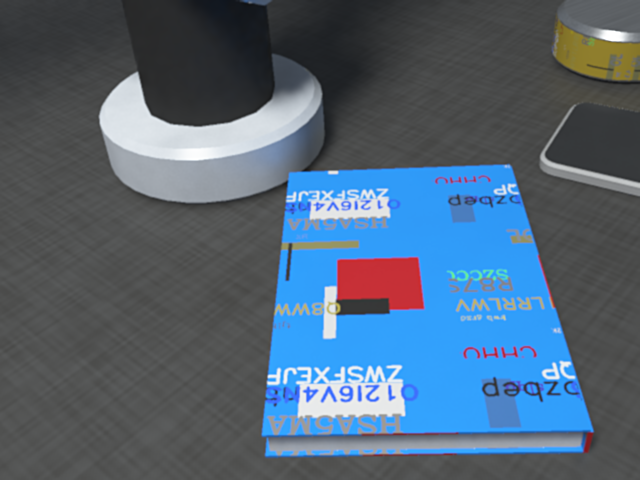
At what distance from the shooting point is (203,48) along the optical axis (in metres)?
0.39

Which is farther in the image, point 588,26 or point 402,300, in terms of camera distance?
point 588,26

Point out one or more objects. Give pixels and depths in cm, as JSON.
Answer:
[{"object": "book", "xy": [416, 321], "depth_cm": 31.9}]

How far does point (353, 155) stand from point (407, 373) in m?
0.18

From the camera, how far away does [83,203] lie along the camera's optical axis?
16.75 inches

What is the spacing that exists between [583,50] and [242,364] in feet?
1.03

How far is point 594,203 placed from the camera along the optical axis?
39.7 centimetres

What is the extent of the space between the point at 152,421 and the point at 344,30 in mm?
379

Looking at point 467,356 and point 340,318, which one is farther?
point 340,318

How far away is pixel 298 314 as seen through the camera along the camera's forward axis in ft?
1.07

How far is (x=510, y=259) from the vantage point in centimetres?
34.6

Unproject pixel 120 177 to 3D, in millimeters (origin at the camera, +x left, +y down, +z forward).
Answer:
(113, -35, 433)

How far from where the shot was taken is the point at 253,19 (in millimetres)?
397

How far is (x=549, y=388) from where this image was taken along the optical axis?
287 millimetres

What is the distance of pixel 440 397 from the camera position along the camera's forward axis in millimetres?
287

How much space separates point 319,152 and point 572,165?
0.14 metres

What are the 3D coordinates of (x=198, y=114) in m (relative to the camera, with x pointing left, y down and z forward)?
(0.065, -0.067, 0.409)

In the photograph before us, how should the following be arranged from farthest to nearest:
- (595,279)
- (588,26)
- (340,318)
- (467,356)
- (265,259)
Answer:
(588,26) > (265,259) > (595,279) > (340,318) > (467,356)
